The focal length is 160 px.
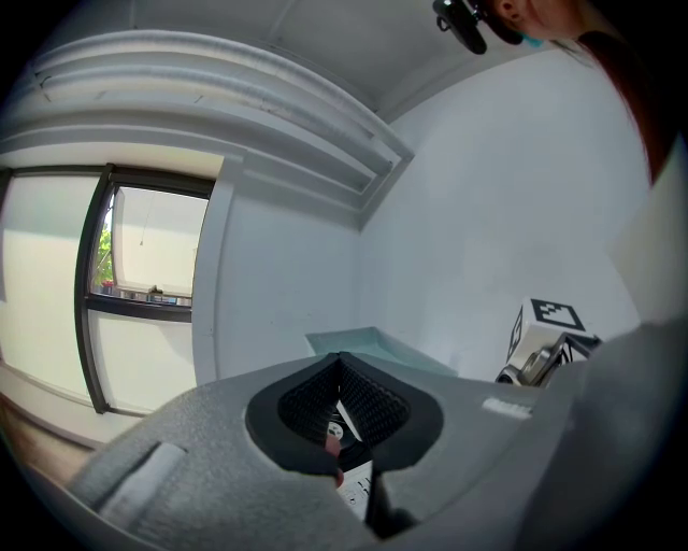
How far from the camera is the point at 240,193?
76.6cm

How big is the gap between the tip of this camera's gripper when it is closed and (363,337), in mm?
229

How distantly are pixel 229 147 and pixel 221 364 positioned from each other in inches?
47.21

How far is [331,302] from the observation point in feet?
3.583

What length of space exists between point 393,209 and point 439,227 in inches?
13.82

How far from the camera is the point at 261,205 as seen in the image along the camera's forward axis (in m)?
0.841

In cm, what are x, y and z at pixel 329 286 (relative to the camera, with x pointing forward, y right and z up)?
(108.6, -9.2, -9.1)

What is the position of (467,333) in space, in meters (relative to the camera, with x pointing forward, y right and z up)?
(0.603, 0.556, -0.269)

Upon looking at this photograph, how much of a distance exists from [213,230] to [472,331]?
51.28 inches

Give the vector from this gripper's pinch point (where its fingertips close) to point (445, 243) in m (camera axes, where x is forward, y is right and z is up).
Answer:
(0.620, 0.505, 0.201)

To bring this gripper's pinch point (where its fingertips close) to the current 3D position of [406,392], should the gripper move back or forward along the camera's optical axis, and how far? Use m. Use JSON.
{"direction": "back", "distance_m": 0.054}

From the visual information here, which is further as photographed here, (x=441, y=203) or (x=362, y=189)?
(x=362, y=189)

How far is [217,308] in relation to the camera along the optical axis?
0.696 m

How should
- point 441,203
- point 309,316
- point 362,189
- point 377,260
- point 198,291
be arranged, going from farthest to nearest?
1. point 362,189
2. point 377,260
3. point 309,316
4. point 441,203
5. point 198,291

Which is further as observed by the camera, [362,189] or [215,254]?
[362,189]

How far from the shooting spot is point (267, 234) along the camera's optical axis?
861 millimetres

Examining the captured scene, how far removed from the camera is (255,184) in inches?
32.05

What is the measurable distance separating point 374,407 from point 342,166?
132.5cm

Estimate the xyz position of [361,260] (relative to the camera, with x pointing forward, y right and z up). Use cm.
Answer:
(122.0, 14.0, 9.3)

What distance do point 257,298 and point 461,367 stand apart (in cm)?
107.8

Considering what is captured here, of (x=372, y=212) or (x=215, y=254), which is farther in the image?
(x=372, y=212)

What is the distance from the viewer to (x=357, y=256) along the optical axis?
4.085 ft

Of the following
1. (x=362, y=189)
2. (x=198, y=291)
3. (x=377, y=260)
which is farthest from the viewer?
(x=362, y=189)

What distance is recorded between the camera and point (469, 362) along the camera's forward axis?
22.37 inches

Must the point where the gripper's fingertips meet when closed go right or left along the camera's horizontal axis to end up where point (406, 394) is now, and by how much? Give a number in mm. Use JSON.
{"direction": "right", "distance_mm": 18}

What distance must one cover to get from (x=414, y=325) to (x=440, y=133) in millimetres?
1177

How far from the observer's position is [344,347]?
0.297 meters
